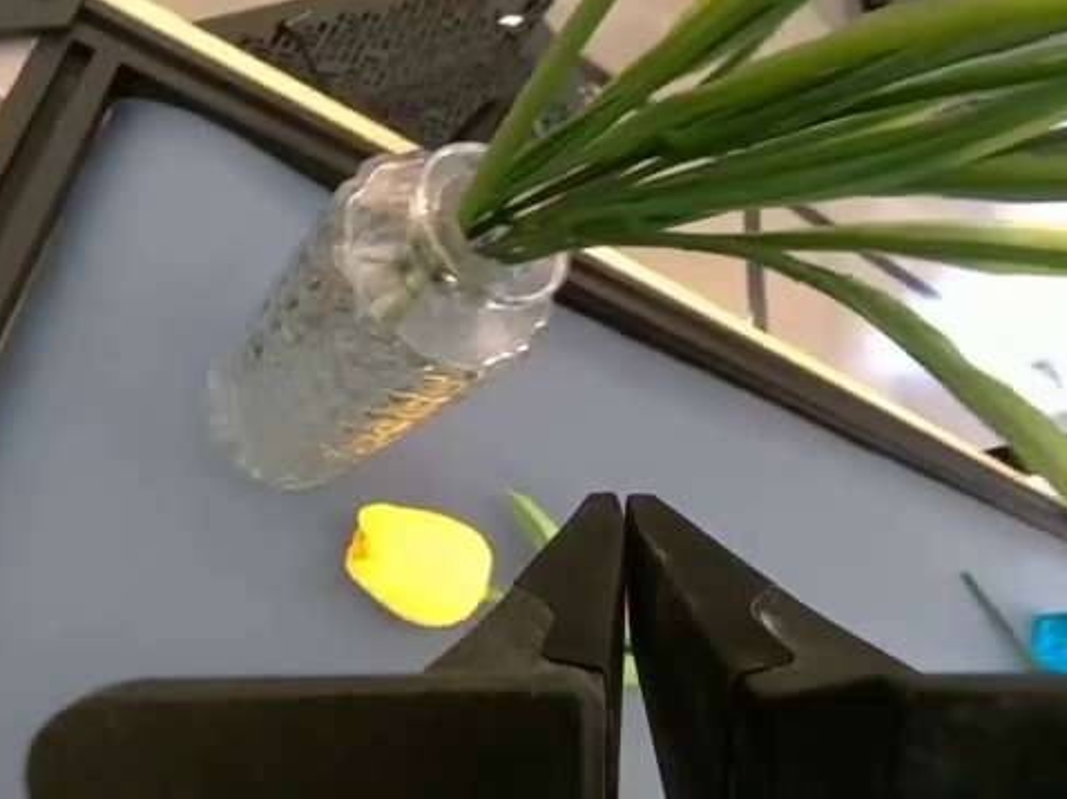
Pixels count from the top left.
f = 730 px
Edge to edge, how wide is the bloom?
A: 3.0 cm
B: 1.3 cm
C: 2.0 cm
D: 4.7 cm
D
